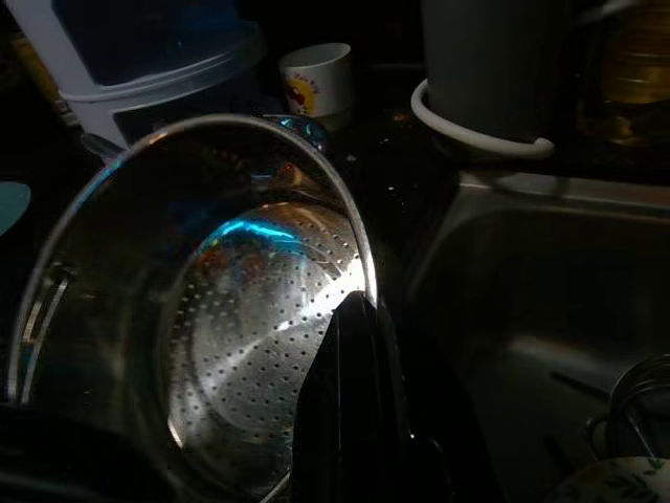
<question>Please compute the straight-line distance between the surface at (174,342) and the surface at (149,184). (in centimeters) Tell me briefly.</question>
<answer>Taking depth into account, the surface at (174,342) and the surface at (149,184) are 7.1 cm apart.</answer>
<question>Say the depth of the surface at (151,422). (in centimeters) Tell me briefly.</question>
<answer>In camera coordinates, the surface at (151,422) has a depth of 17.2 cm.</answer>
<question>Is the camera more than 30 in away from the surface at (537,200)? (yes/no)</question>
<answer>No</answer>
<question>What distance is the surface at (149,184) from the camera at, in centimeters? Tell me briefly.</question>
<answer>The camera sees the surface at (149,184) at a depth of 16.2 cm.</answer>
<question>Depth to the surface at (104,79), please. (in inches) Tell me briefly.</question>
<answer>Measured from the camera, the surface at (104,79) is 15.6 in away.</answer>
